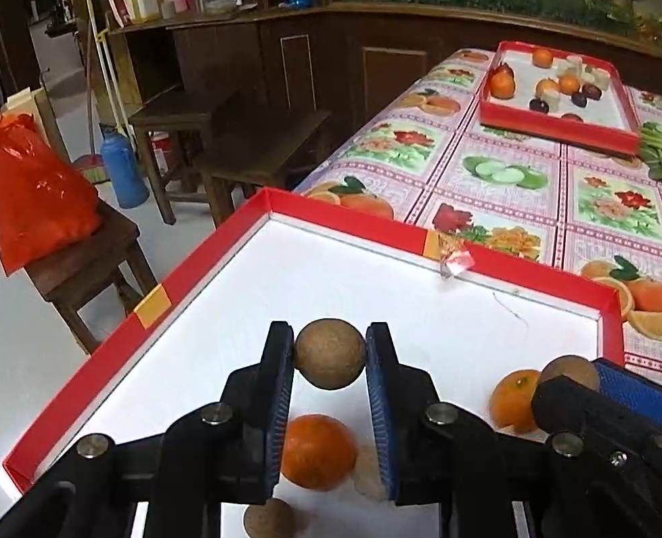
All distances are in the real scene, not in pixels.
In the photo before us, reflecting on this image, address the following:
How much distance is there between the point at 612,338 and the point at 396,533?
0.535ft

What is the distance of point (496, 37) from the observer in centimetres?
108.0

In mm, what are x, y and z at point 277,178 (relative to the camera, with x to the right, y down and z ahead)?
(-131, -217, 994)

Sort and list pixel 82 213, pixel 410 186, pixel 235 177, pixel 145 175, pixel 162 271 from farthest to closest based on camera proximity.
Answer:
pixel 145 175
pixel 162 271
pixel 235 177
pixel 82 213
pixel 410 186

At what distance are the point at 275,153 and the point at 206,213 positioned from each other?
0.696 metres

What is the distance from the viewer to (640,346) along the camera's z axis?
0.220 metres

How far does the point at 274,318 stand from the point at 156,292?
0.241 feet

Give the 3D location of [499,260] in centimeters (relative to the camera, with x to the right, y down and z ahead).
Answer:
(10.7, -0.4, 25.1)

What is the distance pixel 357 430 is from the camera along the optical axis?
19.8 centimetres

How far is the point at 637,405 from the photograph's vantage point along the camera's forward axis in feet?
0.365

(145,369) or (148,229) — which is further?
(148,229)

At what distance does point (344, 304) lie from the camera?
0.259 meters

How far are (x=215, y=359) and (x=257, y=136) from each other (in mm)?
1019

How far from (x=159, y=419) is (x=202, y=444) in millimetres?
155

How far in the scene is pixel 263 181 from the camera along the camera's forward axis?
98.9 cm

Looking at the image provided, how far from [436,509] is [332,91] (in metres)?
1.504

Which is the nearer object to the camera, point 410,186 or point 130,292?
point 410,186

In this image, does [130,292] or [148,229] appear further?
[148,229]

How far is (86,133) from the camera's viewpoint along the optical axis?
93.12 inches

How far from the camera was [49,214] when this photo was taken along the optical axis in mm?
712

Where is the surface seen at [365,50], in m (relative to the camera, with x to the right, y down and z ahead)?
(0.120, -0.751, 1.300)

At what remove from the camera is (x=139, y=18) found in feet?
4.714

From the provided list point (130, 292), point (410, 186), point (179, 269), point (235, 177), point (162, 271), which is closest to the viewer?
point (179, 269)
